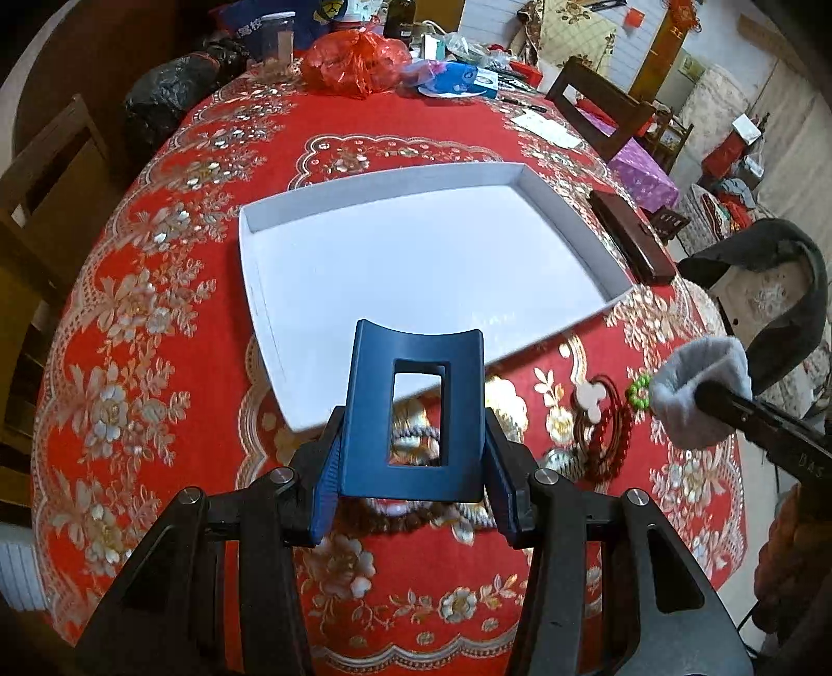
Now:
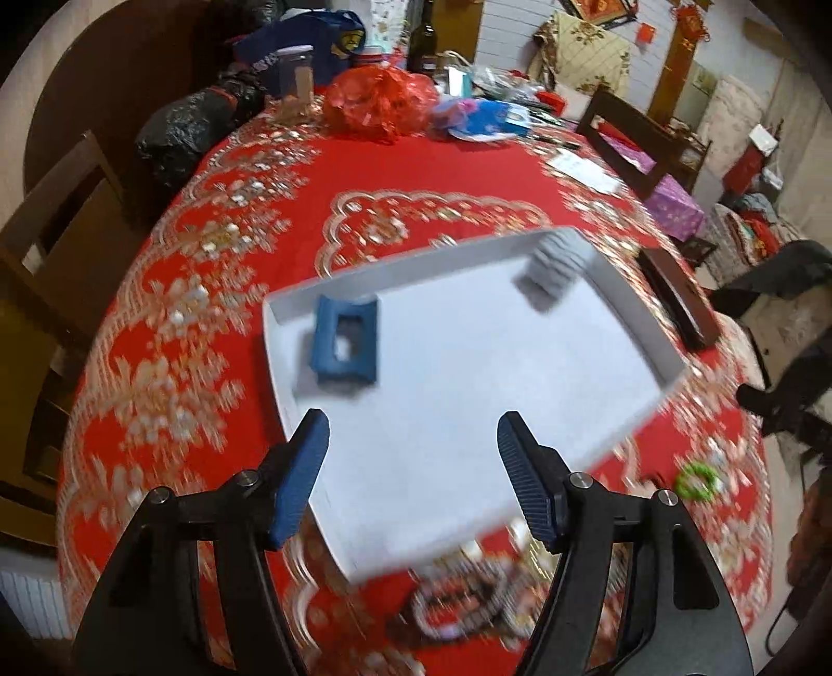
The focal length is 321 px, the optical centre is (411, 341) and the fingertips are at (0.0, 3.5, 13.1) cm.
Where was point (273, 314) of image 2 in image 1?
[246, 221]
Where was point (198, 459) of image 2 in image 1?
[170, 347]
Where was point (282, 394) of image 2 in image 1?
[252, 287]
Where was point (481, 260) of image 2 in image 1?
[435, 185]
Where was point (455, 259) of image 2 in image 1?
[411, 179]
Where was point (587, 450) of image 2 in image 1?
[532, 344]
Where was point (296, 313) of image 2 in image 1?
[268, 225]
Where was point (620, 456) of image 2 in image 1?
[567, 355]
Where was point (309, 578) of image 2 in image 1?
[258, 447]
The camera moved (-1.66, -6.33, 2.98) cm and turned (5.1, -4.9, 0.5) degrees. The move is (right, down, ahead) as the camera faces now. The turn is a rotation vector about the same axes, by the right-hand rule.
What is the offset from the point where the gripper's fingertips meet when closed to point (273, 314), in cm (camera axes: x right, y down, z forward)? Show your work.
Same point in image 1: (246, 221)
Lens distortion: too large to triangulate
Depth by eye ≈ 24.4 cm
Right of the camera ≈ -11.3 cm
Down from the camera ≈ -2.2 cm
From the fingertips = (right, down, depth) - fingertips = (-11.3, -2.2, 24.4) - (0.0, 3.5, 13.1) = (-11.3, -5.7, 11.3) cm
Between the fingers? no
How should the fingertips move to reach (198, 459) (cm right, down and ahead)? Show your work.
Same point in image 1: (170, 347)
Lens distortion: too large to triangulate
Depth by eye ≈ 19.1 cm
Right of the camera ≈ -16.0 cm
Down from the camera ≈ 8.9 cm
From the fingertips = (right, down, depth) - fingertips = (-16.0, 8.9, 19.1) - (0.0, 3.5, 13.1) = (-16.0, 5.4, 6.0) cm
Between the fingers? no
